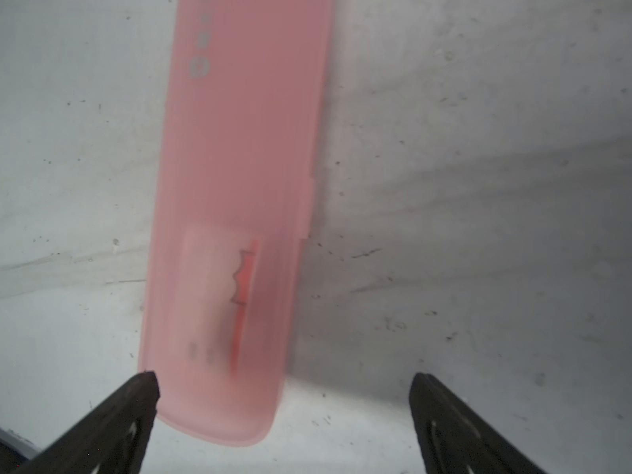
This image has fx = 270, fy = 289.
> Say the depth of point (337, 414). Give it in meters.
About 0.129 m.
> Looking at this photo, what's the depth of the case @ (239, 206) (meters)?
It's 0.124 m away.
> If you stretched a string from point (33, 304) straight to the case @ (239, 206), how long would it be (meters)?
Just about 0.149 m.
> Compute the depth of point (169, 412) in camera coordinates. Give it in meters.
Estimated at 0.136 m.
> Q: distance between point (556, 168) and point (337, 414) (meters)?
About 0.134 m, straight-line.
> Could you work out the distance between point (308, 389) and point (139, 158) (meters)?
About 0.144 m.
> Need depth of point (308, 389) from the camera. Give it in meters.
Estimated at 0.130 m.
> How distant is point (169, 412) from point (115, 191) (meters)?
0.118 m or so.
